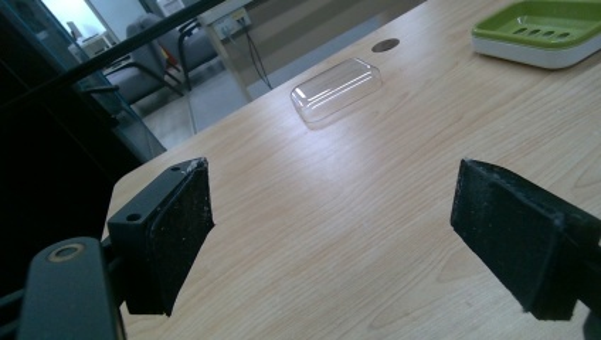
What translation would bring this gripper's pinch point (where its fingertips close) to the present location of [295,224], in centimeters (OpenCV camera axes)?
(-1.5, 5.4, 20.8)

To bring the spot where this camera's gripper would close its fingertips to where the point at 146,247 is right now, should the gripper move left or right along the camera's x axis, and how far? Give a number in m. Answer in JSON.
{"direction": "left", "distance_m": 0.043}

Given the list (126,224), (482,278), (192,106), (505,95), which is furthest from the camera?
(192,106)

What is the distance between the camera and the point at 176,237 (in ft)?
0.250

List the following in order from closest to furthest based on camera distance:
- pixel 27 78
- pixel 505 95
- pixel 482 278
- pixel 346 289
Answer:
pixel 482 278
pixel 346 289
pixel 505 95
pixel 27 78

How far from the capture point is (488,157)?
0.282 metres

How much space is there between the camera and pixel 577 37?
303mm

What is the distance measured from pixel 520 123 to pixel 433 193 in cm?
11.5

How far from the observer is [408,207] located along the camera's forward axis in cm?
27.8

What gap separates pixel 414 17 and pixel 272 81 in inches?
45.04

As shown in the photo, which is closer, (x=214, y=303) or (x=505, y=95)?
(x=214, y=303)

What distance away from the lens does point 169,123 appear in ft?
8.610

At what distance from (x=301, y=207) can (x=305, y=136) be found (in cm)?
13.3

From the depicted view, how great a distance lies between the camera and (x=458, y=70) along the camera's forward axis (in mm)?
399

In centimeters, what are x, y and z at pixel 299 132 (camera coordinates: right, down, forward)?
(-0.1, -5.5, 44.9)

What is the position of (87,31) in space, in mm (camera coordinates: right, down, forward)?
(-1994, -1294, 2849)

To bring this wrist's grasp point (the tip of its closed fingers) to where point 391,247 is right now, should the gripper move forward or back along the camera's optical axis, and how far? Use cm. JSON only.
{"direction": "forward", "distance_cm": 14.5}

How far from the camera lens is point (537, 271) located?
0.229 ft

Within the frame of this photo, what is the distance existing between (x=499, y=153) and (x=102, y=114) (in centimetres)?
139.7

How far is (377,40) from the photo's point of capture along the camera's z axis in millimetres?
571

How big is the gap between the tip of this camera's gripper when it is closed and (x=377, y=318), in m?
0.158

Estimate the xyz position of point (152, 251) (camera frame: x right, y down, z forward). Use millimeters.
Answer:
(-32, 17, 66)

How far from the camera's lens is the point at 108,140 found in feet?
3.941

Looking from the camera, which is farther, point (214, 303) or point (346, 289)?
point (214, 303)

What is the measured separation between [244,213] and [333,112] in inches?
7.69

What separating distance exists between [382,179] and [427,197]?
0.052 m
